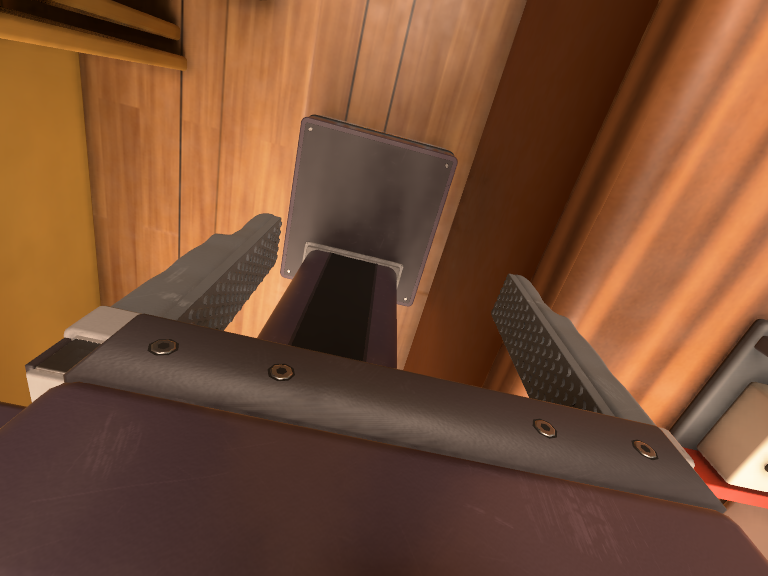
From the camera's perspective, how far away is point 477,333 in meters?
0.758

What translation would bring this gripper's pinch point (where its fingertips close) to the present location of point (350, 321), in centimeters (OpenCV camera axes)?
(-6.9, 7.5, 54.7)

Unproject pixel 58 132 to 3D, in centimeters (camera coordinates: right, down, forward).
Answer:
(-90.7, -43.3, 105.3)

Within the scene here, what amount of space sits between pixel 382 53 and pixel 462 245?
0.574 metres

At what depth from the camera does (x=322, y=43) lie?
1036 mm

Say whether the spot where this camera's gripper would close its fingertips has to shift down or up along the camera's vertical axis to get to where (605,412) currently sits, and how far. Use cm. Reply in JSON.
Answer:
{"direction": "down", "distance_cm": 4.3}

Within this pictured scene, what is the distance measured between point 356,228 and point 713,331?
77.2 centimetres

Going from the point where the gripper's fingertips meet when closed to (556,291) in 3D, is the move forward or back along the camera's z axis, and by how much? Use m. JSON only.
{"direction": "forward", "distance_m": 0.205}

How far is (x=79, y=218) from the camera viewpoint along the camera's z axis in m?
1.203

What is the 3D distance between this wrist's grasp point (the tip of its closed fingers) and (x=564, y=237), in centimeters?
28.2

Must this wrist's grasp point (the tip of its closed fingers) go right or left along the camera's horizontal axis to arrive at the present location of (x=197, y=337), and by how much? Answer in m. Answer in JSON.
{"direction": "left", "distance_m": 0.039}

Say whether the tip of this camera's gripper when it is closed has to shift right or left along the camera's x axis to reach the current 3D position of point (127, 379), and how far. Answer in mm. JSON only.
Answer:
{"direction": "left", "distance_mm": 43}

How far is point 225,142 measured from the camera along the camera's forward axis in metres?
1.154

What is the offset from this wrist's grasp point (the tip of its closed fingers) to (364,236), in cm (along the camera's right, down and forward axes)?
(-5.6, -12.9, 83.0)

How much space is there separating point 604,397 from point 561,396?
0.57 inches

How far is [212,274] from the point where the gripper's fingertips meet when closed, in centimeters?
9.1

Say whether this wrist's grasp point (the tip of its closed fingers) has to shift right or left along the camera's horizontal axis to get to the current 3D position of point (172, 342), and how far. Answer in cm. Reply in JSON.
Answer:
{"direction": "left", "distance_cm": 4.1}

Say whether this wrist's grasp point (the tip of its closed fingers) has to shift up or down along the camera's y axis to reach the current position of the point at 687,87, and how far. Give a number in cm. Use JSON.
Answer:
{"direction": "up", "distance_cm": 14.7}

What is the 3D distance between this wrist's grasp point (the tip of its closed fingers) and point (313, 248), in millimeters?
856

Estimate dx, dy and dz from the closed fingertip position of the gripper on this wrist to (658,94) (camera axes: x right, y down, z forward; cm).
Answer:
(22.0, -14.8, 12.3)
